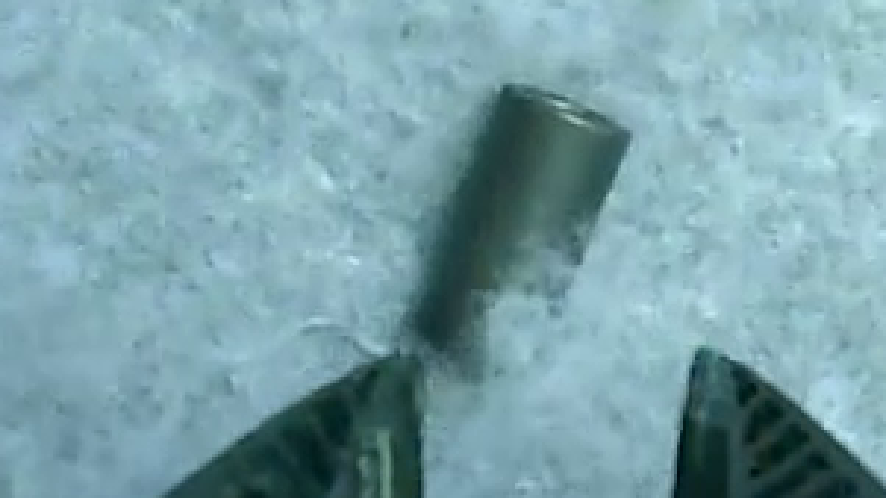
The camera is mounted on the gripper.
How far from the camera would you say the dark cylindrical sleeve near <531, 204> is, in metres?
0.167 metres.
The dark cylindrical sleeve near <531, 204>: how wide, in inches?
0.8 inches.
